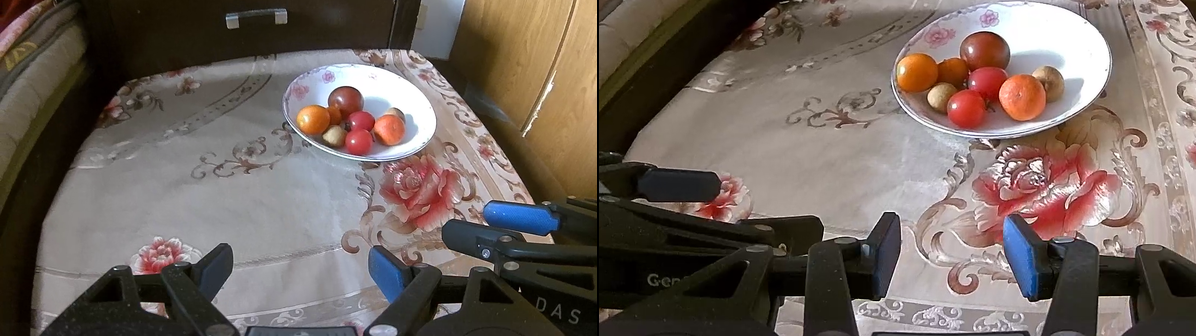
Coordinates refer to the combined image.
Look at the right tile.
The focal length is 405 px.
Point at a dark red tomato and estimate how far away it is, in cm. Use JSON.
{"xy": [984, 50], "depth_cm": 32.8}
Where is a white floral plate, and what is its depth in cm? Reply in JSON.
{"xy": [1081, 45], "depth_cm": 34.1}
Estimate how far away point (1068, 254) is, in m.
0.088
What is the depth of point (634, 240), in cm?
8.8
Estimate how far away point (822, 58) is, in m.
0.437
